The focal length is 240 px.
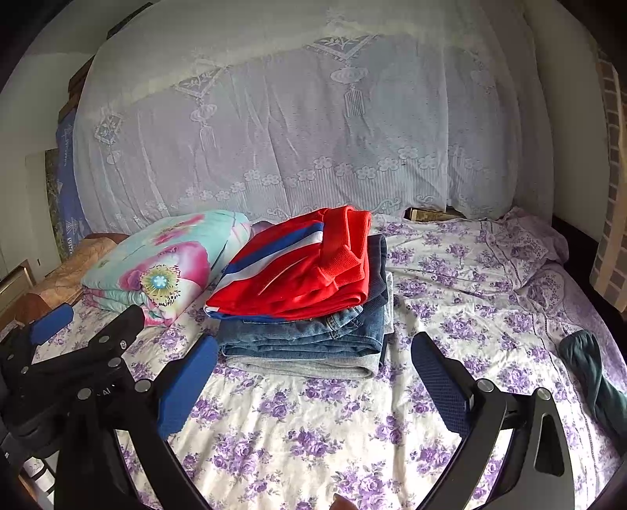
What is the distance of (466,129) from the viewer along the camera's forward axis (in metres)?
0.468

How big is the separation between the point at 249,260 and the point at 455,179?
21.78 inches

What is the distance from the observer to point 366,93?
49.9 cm

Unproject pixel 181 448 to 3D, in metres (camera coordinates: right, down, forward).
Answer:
(-0.182, 0.245, 0.219)

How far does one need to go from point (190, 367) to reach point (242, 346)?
260 mm

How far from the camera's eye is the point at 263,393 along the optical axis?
0.314 metres

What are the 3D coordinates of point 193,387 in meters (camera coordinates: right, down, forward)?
(-0.051, 0.050, 0.083)

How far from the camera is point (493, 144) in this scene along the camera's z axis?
46.8 centimetres

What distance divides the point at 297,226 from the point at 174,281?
11.75 inches

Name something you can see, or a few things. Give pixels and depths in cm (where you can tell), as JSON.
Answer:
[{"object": "dark teal garment", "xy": [588, 377]}, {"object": "flowered bedsheet", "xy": [314, 432], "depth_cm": 25.4}]

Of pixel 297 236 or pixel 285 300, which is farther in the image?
pixel 297 236

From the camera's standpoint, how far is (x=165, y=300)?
0.407m

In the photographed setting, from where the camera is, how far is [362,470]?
20.1cm

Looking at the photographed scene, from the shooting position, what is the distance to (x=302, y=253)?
29.8cm

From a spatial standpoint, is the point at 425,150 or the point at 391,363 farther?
the point at 425,150

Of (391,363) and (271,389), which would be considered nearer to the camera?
(271,389)

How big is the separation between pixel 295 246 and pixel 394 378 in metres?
0.243

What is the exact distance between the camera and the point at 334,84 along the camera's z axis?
51.0cm
